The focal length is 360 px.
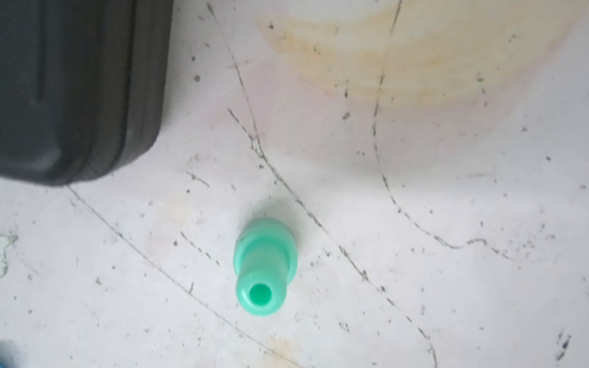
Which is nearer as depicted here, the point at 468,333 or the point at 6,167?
the point at 6,167

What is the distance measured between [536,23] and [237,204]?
0.134 metres

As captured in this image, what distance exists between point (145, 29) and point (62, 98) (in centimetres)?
3.2

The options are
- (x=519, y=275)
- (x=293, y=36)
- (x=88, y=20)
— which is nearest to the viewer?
(x=88, y=20)

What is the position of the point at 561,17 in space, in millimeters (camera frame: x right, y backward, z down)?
(101, -142, -58)

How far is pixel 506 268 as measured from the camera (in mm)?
163

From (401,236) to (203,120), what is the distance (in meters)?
0.096

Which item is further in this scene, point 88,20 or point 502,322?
point 502,322

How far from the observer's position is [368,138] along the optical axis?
0.492 ft

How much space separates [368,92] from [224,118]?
5.9cm

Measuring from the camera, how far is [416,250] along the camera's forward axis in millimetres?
160

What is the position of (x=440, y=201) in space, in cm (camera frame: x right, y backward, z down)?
(6.2, -15.6, 0.7)

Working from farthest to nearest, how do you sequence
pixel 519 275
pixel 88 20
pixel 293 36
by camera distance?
1. pixel 519 275
2. pixel 293 36
3. pixel 88 20

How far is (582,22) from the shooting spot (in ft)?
0.469

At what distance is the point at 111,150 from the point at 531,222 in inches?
6.52

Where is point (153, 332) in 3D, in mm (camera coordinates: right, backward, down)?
(-67, -167, 66)

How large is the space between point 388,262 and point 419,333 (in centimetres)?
3.7

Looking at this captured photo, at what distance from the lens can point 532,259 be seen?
0.162 metres

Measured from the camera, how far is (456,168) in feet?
0.503

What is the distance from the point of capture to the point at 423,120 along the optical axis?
14.9 cm

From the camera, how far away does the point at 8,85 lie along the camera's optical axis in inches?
3.23

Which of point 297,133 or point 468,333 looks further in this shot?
point 468,333

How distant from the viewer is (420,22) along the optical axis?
142mm
